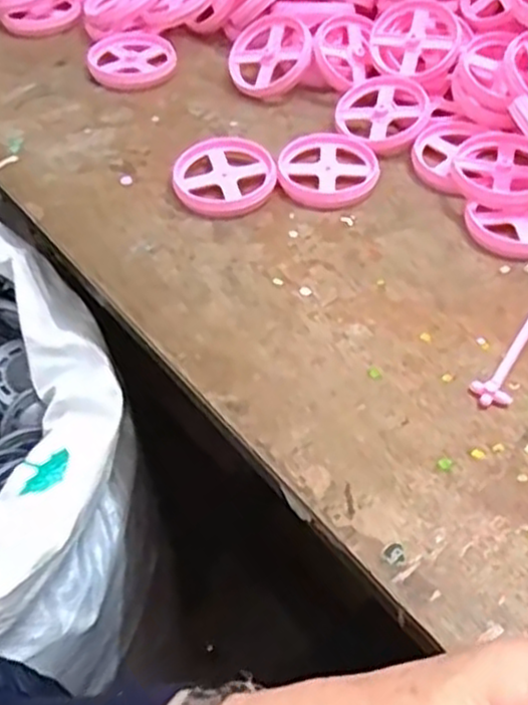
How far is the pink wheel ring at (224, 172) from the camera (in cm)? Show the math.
Opposite edges: (171, 178), (277, 178)
Real span ≈ 6.8 cm
Span in pixels = 277 - 171 = 106 px
Focal length ≈ 760 px
Depth = focal length * real span / span in pixels = 760 * 6.8 / 106 = 48.8 cm
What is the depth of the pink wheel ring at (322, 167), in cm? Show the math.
Opposite edges: (277, 171), (380, 171)
Real span ≈ 6.6 cm
Span in pixels = 380 - 277 = 103 px
Depth = focal length * real span / span in pixels = 760 * 6.6 / 103 = 48.7 cm
